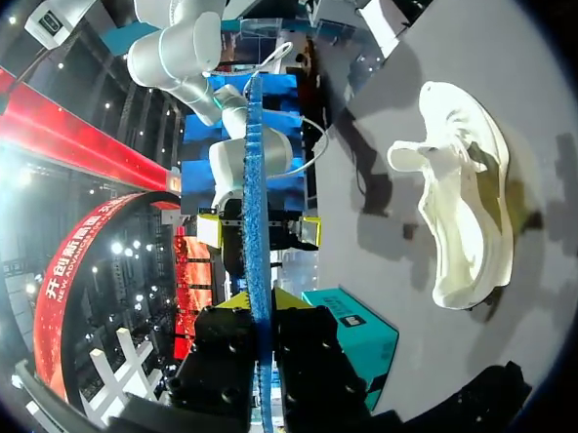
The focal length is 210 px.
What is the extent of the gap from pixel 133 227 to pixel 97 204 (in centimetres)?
135.6

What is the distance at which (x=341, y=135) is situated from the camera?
655 millimetres

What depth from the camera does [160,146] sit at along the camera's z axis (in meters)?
5.742

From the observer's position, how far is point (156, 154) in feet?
18.417

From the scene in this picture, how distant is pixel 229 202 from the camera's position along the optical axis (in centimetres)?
26.7

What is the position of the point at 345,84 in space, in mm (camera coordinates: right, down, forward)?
(703, -1572, 2046)

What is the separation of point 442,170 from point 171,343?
8.486 metres

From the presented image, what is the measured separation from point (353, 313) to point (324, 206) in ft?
1.622

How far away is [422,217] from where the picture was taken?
1.060 feet

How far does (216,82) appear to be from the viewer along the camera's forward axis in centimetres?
208.1

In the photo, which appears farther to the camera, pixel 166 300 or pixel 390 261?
pixel 166 300

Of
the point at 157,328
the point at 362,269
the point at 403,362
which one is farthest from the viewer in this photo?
the point at 157,328

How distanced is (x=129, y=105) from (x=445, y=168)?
261.49 inches

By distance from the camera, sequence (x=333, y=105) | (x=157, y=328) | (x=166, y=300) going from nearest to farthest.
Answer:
1. (x=333, y=105)
2. (x=157, y=328)
3. (x=166, y=300)

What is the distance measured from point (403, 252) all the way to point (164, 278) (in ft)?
24.327

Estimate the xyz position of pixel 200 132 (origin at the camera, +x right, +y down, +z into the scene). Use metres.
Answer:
(-1.009, -0.979, 2.091)

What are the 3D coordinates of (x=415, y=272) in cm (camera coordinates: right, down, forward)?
(24.7, 10.9, 33.6)

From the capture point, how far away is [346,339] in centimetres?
36.4

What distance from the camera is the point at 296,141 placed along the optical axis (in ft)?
8.046

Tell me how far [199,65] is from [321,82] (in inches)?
124.52

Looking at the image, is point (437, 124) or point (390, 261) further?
point (390, 261)

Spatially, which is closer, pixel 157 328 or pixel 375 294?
pixel 375 294

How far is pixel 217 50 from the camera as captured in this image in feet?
0.916
